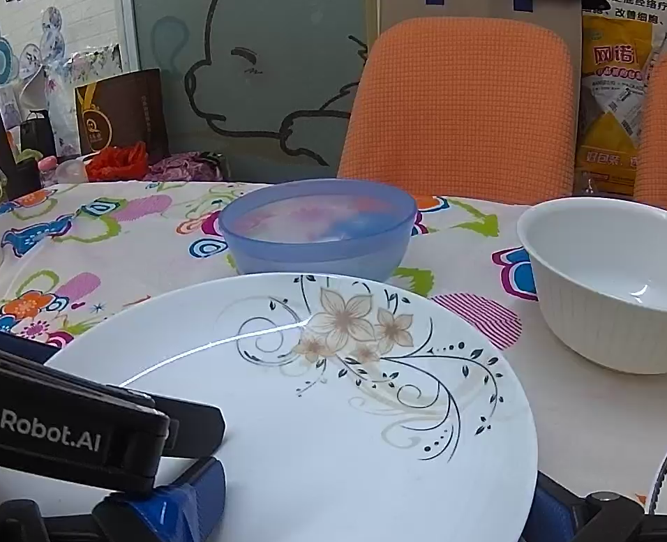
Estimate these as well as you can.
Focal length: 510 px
**Which is closer to the camera if you compare the spot at (640, 77) and the spot at (638, 184)?**
The spot at (638, 184)

**Which is closer to the camera if you compare the spot at (630, 153) and the spot at (572, 287)?**
The spot at (572, 287)

**Which is closer to the camera if you compare the spot at (153, 125) and the spot at (453, 109)?**
The spot at (453, 109)

**depth from camera for the spot at (356, 52)
A rough figure will do.**
133cm

**Say how far the spot at (572, 287) is from the spot at (356, 52). A rough figure will do.**
130cm

**Based on this photo, what's the distance between the spot at (638, 184) and the spot at (640, 77)? A rough figure will do.**
45cm

